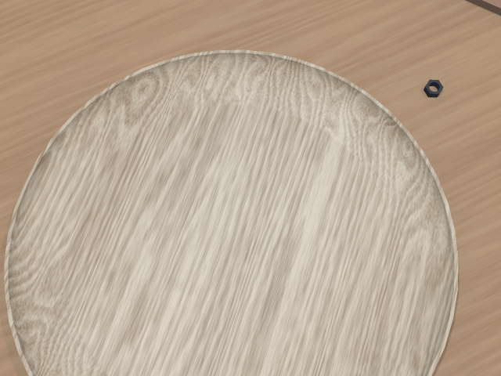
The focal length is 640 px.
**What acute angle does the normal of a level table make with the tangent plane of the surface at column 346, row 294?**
90 degrees.

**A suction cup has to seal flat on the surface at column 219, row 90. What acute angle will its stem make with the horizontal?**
70 degrees.

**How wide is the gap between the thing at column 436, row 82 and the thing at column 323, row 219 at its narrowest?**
37 millimeters.

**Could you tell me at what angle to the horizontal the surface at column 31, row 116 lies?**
0 degrees.

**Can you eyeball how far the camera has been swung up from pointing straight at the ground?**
19 degrees.

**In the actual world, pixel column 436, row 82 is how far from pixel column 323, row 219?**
113 millimeters.

